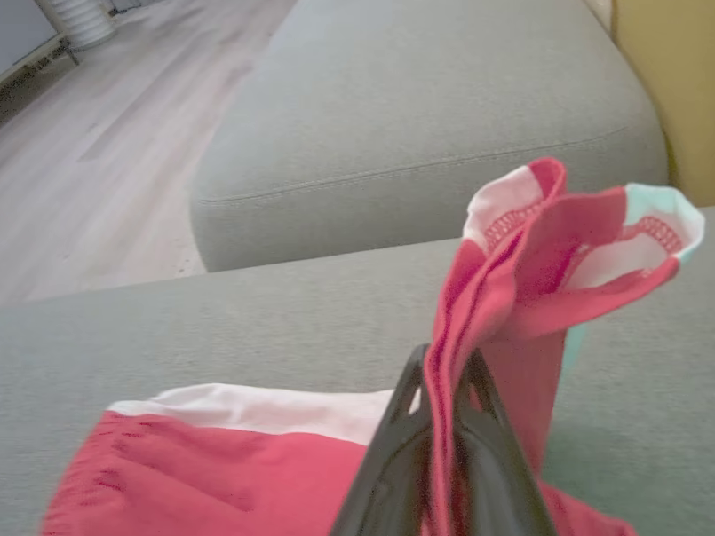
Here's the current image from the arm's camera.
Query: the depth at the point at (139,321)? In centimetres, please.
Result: Around 35.0 cm.
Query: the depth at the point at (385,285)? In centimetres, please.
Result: Around 30.0 cm.
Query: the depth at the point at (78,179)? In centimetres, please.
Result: Around 163.9 cm.
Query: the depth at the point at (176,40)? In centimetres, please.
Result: Around 264.7 cm.
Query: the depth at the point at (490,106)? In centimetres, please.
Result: Around 47.5 cm.
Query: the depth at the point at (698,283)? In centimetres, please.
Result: Around 21.9 cm.
